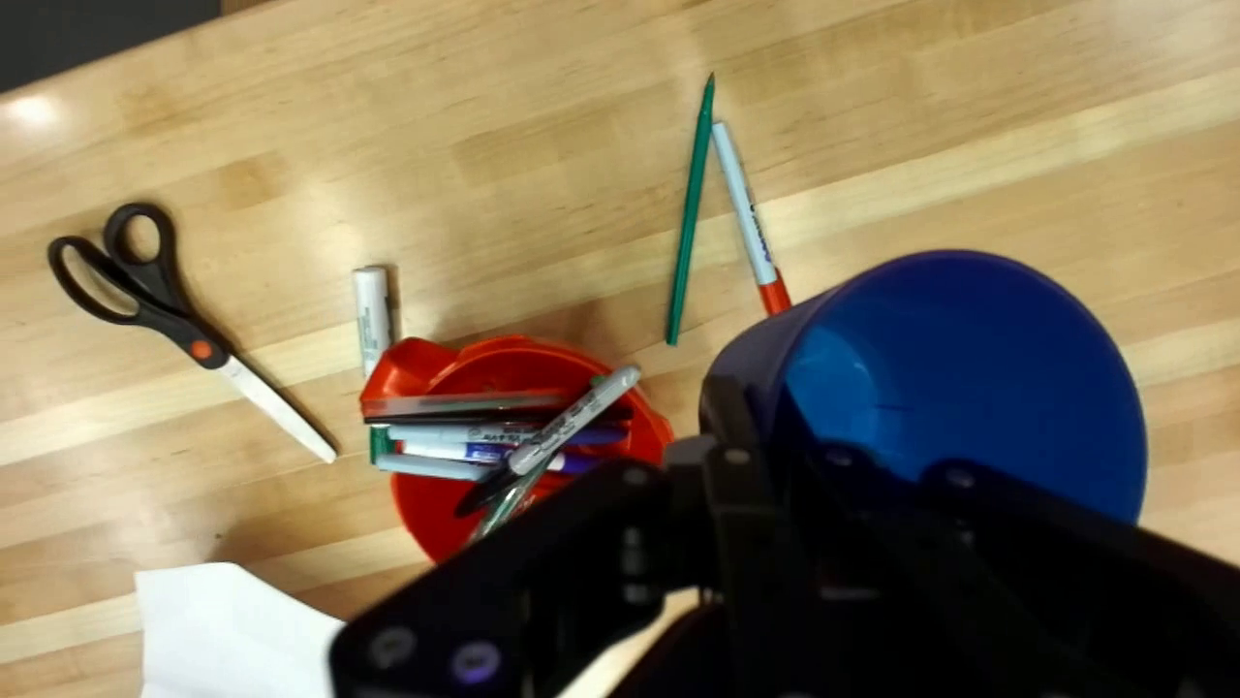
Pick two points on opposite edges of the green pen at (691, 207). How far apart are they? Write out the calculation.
True span ≈ 14.7 cm
Endpoints: (670, 344), (712, 73)
Span in the image = √((712 − 670)² + (344 − 73)²) = 274 px
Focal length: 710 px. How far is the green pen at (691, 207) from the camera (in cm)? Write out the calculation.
Depth = focal length × true span ÷ span in the image = 710 × 14.7 ÷ 274 = 38.1 cm
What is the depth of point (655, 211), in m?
0.394
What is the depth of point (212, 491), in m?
0.450
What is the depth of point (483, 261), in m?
0.405
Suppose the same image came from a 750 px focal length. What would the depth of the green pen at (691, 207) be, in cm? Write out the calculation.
Depth = focal length × true span ÷ span in the image = 750 × 14.7 ÷ 274 = 40.2 cm
